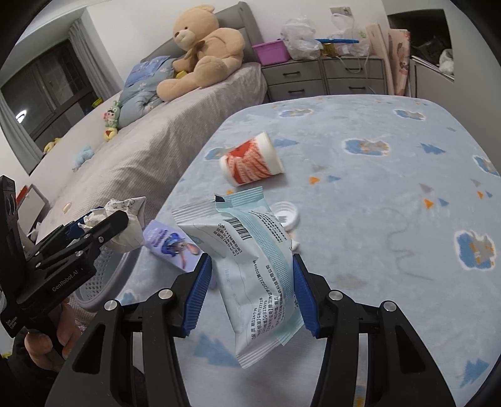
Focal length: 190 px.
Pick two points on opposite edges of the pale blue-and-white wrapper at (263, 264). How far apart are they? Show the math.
True size ≈ 5.0 cm
Opposite edges: (218, 285), (291, 252)
Apparent size = √((291 - 218)² + (285 - 252)²) = 80 px
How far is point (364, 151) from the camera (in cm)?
26.6
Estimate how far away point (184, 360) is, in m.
0.153
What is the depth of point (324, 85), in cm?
112.9
